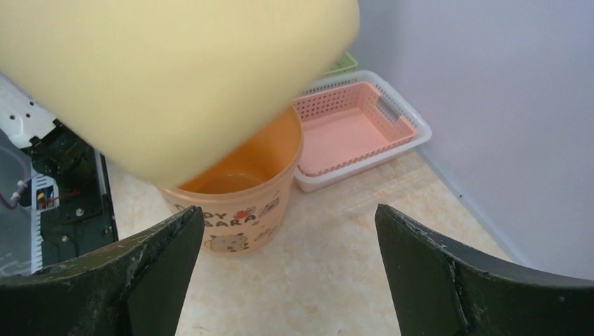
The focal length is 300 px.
Q: If you stretched a string from the spot at pixel (223, 168) straight to the spot at pixel (457, 168), how long would it be? Give it in centimetres. A rough figure will do.
A: Approx. 55 cm
Q: So how far is the spot at pixel (139, 289) from the spot at pixel (431, 311)? Give it in centimetres. A rough figure will do.
A: Approx. 9 cm
Q: In terms of depth, which comes first from the camera: the spot at pixel (431, 311) or the spot at pixel (223, 168)?
A: The spot at pixel (431, 311)
Q: Of the spot at pixel (139, 289) and the spot at pixel (457, 168), is the latter farther from the camera? (Y/N)
A: Y
